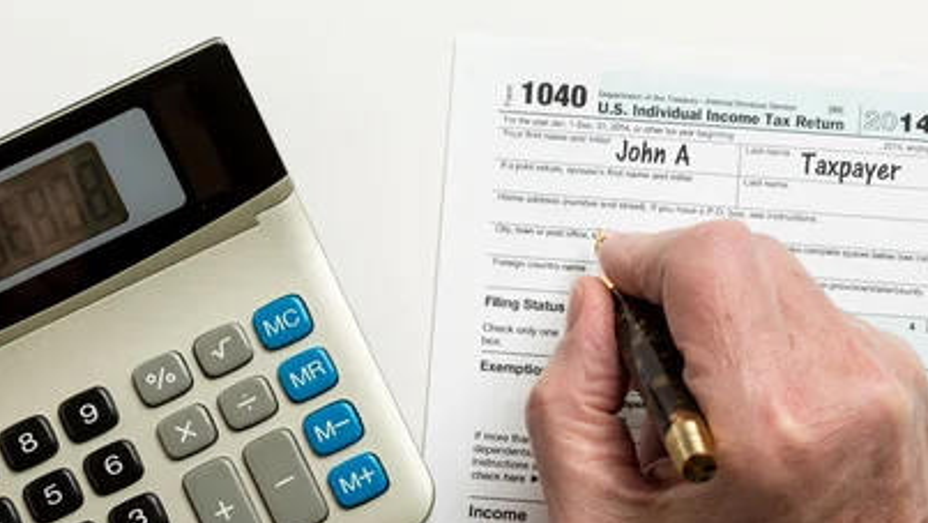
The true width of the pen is 12 mm.
